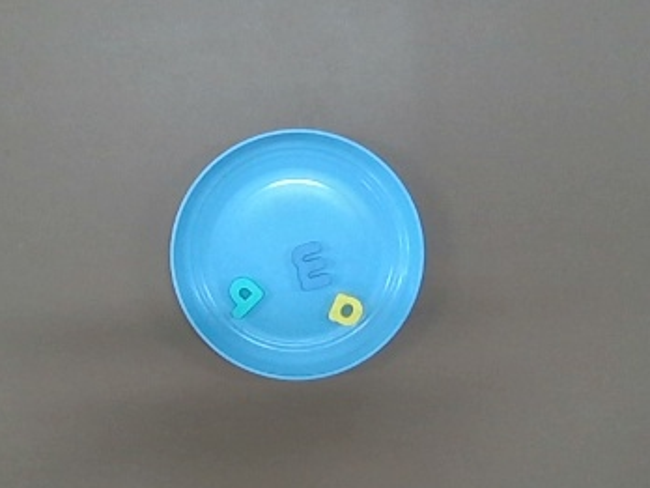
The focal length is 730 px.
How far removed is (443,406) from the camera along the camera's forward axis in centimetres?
61.2

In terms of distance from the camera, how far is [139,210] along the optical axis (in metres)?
0.570

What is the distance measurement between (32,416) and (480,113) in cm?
44.1

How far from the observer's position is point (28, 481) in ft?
1.922

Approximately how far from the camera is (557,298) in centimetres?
61.1

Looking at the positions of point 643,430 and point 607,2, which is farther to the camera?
point 643,430

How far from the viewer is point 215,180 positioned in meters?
0.561

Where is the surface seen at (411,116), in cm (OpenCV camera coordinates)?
(6.8, -10.0, 58.2)

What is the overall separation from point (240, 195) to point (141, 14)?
0.521 ft

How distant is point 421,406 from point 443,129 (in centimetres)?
22.8

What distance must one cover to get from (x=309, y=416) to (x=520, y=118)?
295mm

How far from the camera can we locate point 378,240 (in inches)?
23.00

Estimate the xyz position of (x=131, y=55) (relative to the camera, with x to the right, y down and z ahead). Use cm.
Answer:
(-15.1, -14.7, 55.5)

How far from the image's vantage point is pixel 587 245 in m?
0.608

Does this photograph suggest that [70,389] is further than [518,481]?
No

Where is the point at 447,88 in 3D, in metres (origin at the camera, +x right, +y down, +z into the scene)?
(0.095, -0.122, 0.582)

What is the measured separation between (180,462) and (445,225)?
0.295m

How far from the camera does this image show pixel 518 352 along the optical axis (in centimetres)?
61.3

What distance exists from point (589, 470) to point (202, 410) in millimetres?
334

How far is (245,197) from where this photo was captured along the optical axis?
1.874ft

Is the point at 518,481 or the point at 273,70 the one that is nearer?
the point at 273,70
